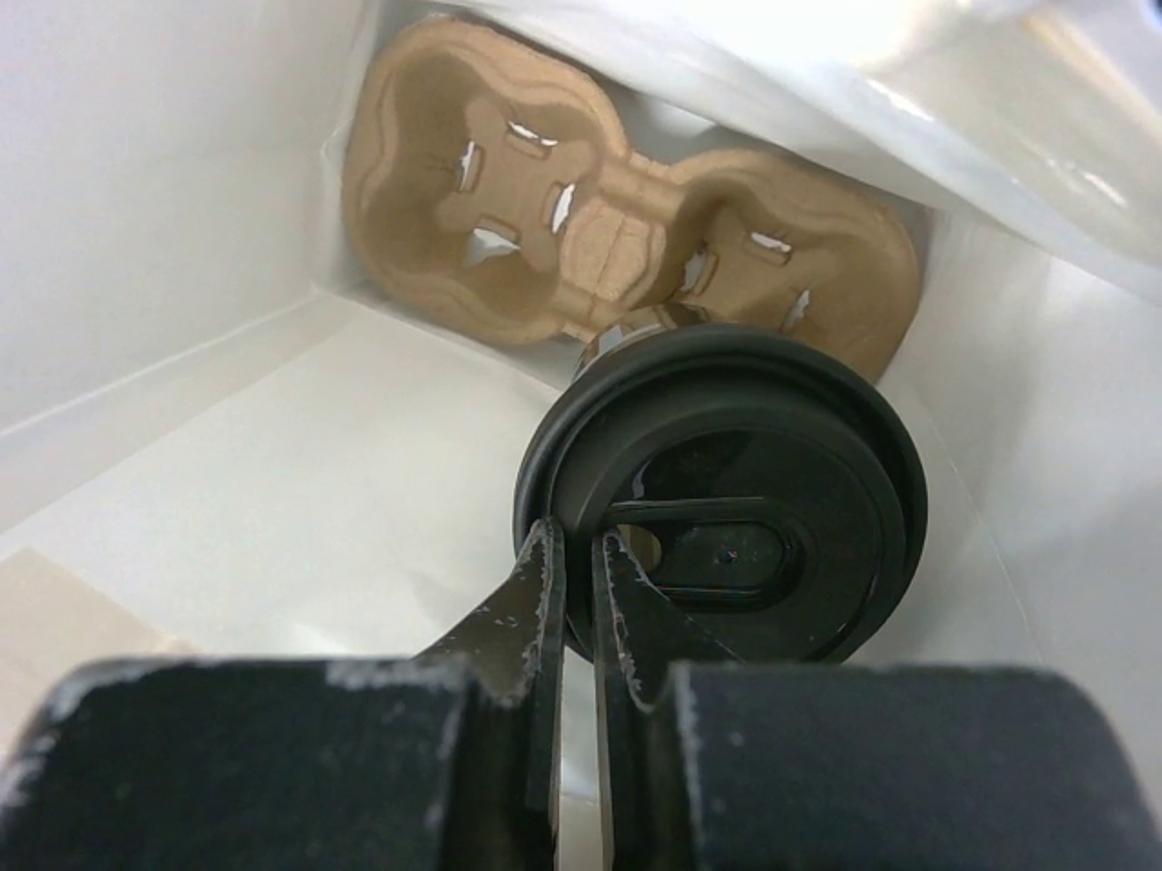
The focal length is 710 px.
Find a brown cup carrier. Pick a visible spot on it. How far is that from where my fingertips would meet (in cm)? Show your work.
Where the fingertips would meet: at (579, 535), depth ≈ 14.9 cm
Brown cup carrier: at (485, 144), depth ≈ 28.2 cm
Ahead = object depth − fingertip depth = 28.2 − 14.9 = 13.3 cm
Right of the fingertips ≈ -3.9 cm
Down from the fingertips ≈ -13.8 cm
Straight-line distance = √(ahead² + right² + down²) = √(13.3² + (-3.9)² + (-13.8)²) = 19.6 cm
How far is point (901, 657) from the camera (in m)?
0.21
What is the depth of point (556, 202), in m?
0.28
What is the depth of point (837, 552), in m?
0.15
